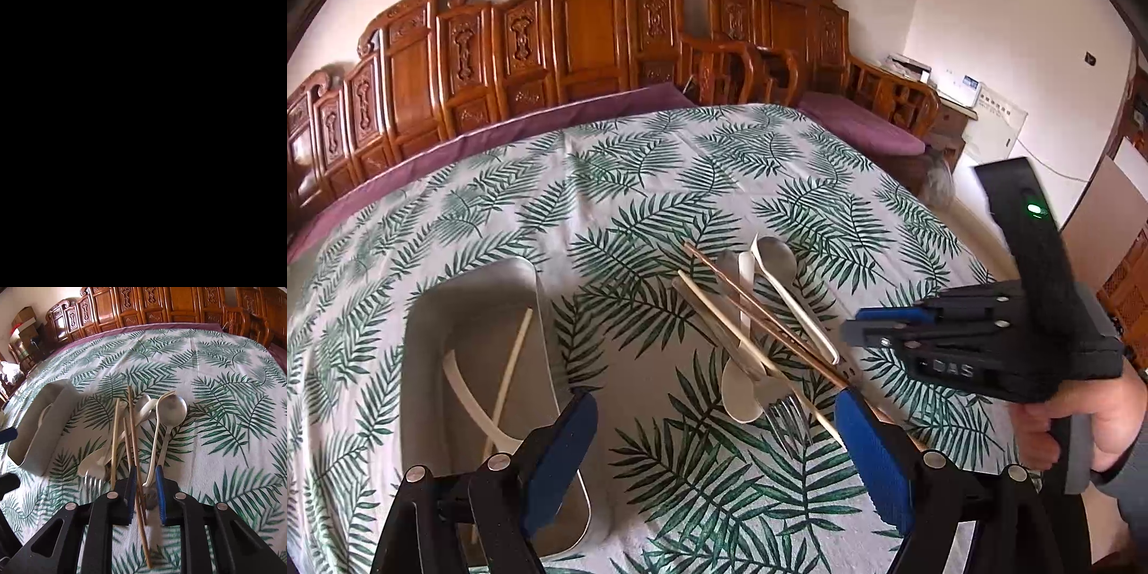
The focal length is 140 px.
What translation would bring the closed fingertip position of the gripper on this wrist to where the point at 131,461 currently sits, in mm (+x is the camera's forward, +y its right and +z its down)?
(48, -20, 0)

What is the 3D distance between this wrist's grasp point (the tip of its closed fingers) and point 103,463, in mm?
72

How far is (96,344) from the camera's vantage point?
1.633 ft

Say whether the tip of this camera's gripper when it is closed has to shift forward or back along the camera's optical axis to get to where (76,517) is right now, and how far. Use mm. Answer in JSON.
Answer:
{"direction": "back", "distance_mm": 69}

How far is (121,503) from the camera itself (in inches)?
2.90

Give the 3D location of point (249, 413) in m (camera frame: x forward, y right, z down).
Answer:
(0.176, 0.177, -0.030)

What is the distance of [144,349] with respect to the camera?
0.351m

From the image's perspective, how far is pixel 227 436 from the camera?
16.7 cm

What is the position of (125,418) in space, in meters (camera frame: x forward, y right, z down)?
(0.217, -0.028, -0.019)

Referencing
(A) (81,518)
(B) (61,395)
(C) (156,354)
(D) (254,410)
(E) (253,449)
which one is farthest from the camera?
(C) (156,354)

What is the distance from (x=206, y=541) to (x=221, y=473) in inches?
4.87

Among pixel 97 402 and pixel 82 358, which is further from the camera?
pixel 82 358

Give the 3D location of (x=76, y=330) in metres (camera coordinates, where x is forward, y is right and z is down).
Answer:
(1.091, -0.760, -1.148)

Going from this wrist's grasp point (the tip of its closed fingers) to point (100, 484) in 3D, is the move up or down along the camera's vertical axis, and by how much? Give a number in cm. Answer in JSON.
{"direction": "down", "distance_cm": 3.2}

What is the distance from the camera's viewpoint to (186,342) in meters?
0.337

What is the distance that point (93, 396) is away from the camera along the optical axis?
27.4 centimetres

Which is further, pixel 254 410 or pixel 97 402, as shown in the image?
pixel 97 402

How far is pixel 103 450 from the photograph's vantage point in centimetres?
18.7

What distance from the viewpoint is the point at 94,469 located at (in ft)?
0.543

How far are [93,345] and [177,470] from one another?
2.061 feet

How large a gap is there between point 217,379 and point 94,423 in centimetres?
25.0

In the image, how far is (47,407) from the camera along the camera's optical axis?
0.909 feet

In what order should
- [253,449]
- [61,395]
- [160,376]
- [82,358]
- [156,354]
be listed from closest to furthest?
[253,449], [61,395], [160,376], [156,354], [82,358]

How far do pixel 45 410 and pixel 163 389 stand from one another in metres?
0.277

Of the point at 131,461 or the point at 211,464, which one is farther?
the point at 131,461

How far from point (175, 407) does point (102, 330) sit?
1387 millimetres

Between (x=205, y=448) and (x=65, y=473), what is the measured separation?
215 mm
